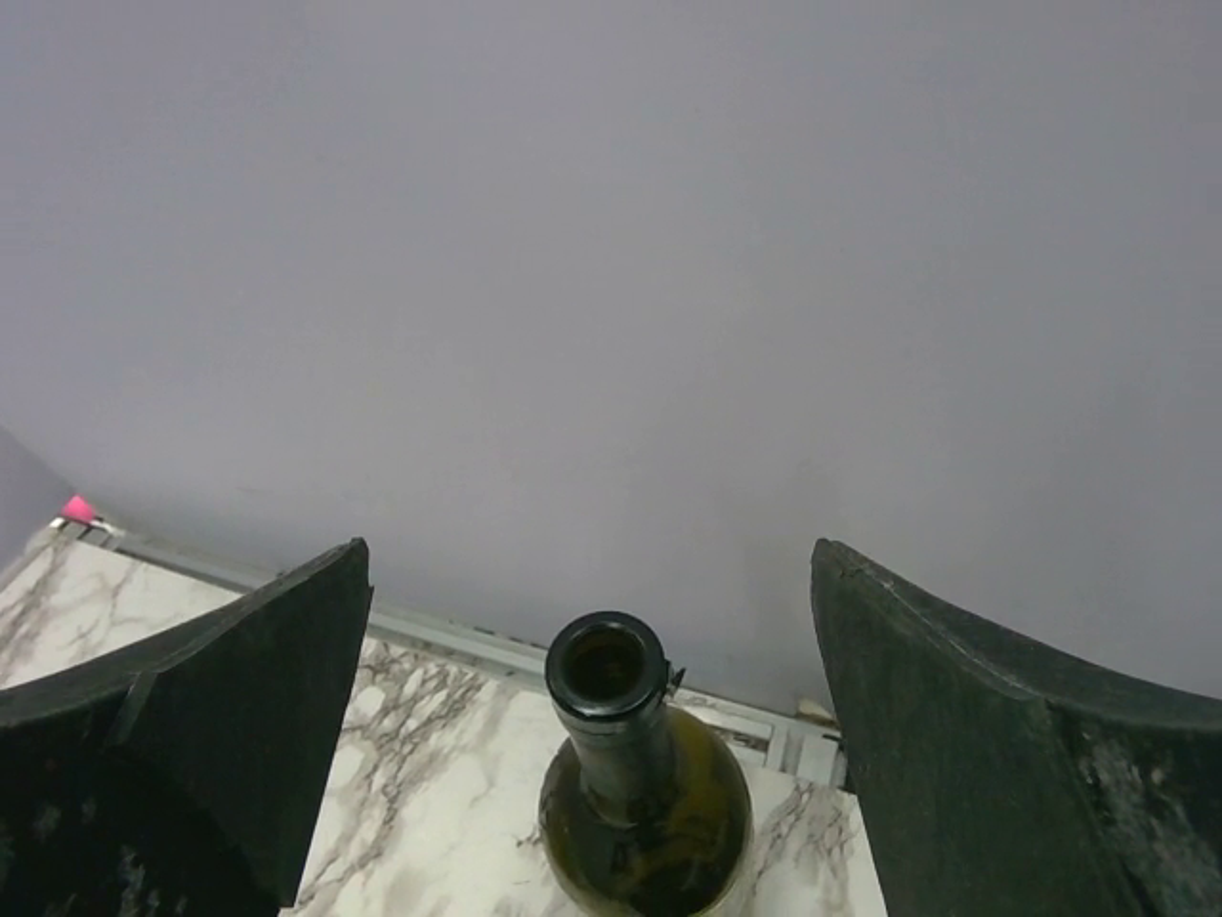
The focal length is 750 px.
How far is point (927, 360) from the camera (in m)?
0.27
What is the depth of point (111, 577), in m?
0.61
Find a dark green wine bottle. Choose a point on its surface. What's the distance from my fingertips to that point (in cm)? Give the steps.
Where the fingertips would meet: at (587, 562), depth ≈ 14.9 cm
Dark green wine bottle: at (646, 801), depth ≈ 20.7 cm
Ahead = object depth - fingertip depth = 20.7 - 14.9 = 5.8 cm
Right of the fingertips ≈ 1.4 cm
Down from the fingertips ≈ 7.4 cm
Distance = √(ahead² + right² + down²) = √(5.8² + 1.4² + 7.4²) = 9.5 cm
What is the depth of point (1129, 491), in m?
0.28
